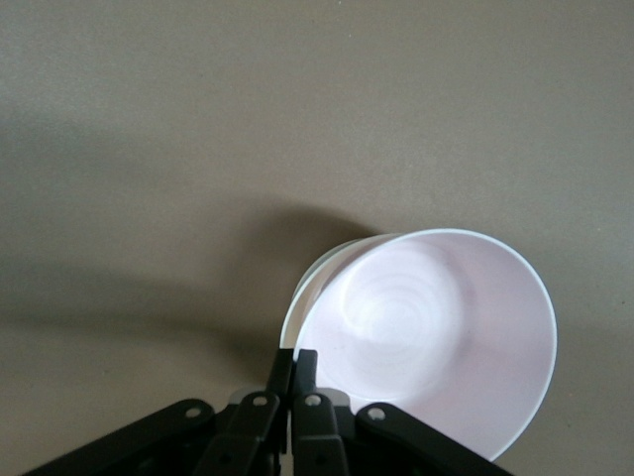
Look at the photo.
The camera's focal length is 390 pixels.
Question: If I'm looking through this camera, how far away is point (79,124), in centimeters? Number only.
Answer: 19.1

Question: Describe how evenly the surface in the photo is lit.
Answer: The surface is unevenly lit, with a soft dark shadow on the left side.

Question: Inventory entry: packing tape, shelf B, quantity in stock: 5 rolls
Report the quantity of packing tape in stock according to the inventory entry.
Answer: There are 5 rolls of packing tape in stock.

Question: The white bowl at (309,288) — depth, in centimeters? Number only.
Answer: 19.0

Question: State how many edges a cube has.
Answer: A cube has 12 edges.

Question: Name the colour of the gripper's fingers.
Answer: Black.

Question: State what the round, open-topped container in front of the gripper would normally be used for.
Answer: Holding food or drink.

